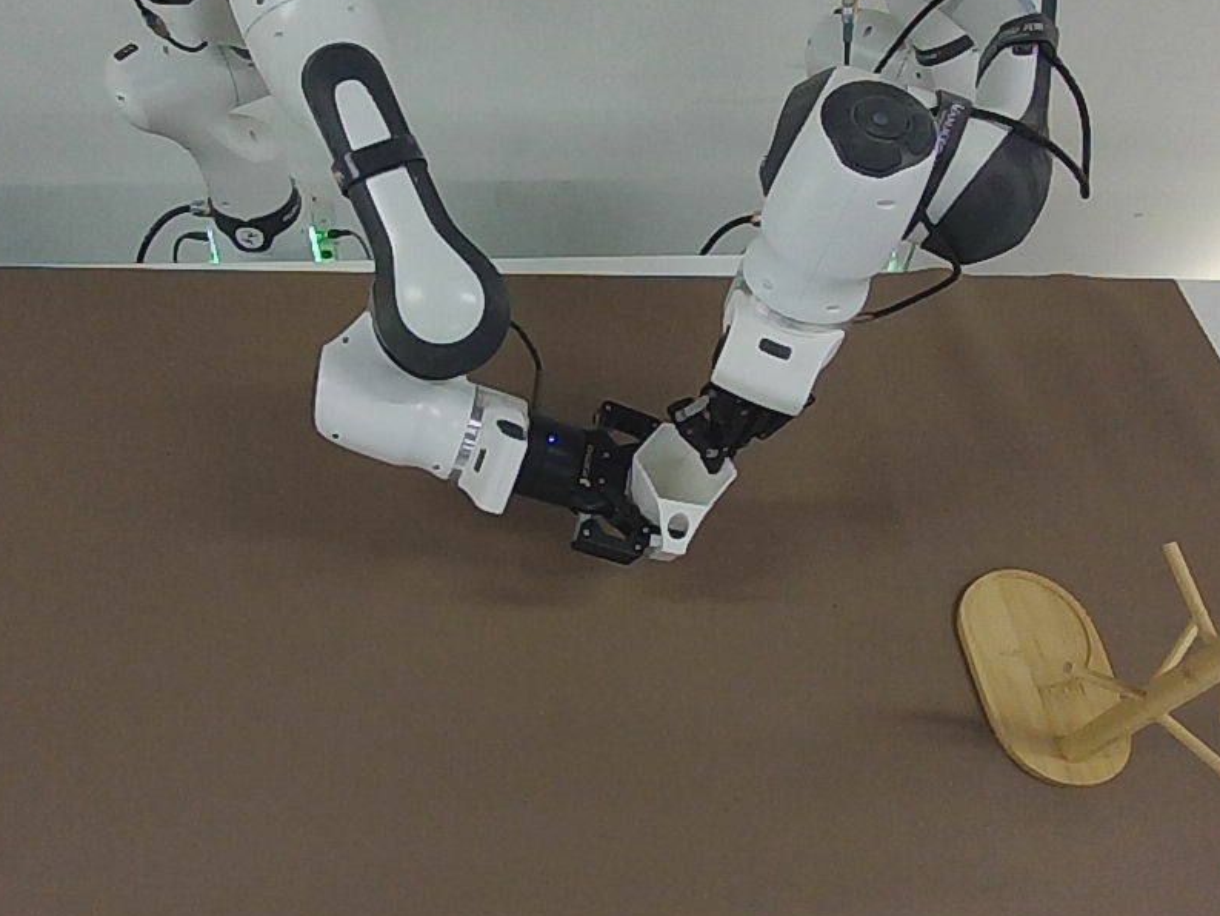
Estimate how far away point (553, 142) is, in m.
1.829
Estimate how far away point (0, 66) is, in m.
1.651
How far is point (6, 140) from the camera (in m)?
1.766
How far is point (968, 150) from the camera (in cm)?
60.3
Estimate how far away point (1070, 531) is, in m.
1.022
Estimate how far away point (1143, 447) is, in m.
1.092
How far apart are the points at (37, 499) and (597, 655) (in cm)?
62.5
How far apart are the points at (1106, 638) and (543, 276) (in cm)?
76.1
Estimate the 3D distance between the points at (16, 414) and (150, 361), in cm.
15.7
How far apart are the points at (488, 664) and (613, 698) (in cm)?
12.5
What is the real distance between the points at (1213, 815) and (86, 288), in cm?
135.3
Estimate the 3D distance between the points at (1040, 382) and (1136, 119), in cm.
103.3
